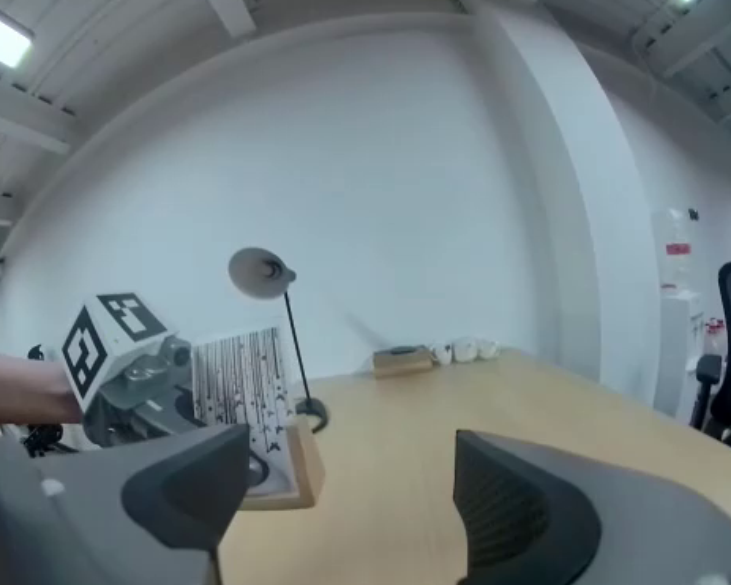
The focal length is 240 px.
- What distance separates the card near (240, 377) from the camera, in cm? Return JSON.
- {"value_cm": 16.2}
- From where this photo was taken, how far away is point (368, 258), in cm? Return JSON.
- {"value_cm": 100.9}
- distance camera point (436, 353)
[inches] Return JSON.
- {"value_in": 36.2}
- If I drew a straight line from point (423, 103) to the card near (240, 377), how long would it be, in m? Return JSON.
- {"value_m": 1.353}
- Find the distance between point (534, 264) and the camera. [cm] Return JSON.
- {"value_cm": 100.3}
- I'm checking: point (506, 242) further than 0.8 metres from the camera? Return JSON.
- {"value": true}
